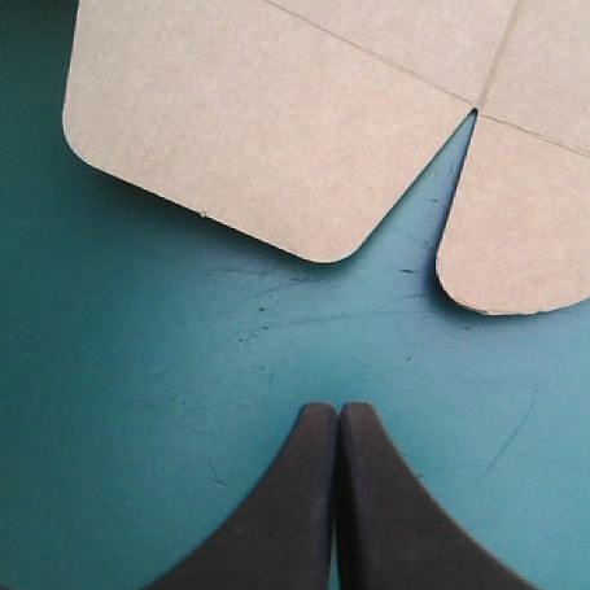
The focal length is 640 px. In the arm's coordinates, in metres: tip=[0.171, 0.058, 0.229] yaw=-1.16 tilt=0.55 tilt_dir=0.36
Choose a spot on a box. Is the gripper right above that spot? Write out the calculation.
Box: at (304, 117)
Where the gripper would land: (317, 424)
Offset right in the picture: about -0.010 m
Offset up in the picture: about 0.131 m
Picture right, in the arm's axes = (cos(yaw), sin(yaw)) = (cos(-1.16), sin(-1.16)) = (0.399, -0.917)
Picture up, in the arm's axes = (-sin(yaw), cos(yaw)) = (0.917, 0.399)
Move = offset right * picture right + offset up * picture up = -0.010 * (0.399, -0.917) + 0.131 * (0.917, 0.399) = (0.116, 0.061) m
Target = tip + move = (0.171, 0.058) + (0.116, 0.061) = (0.287, 0.119) m
Distance to move = sqrt(0.116^2 + 0.061^2) = 0.131 m
Lined up (within 0.02 m)? 0.131 >= 0.02, so no
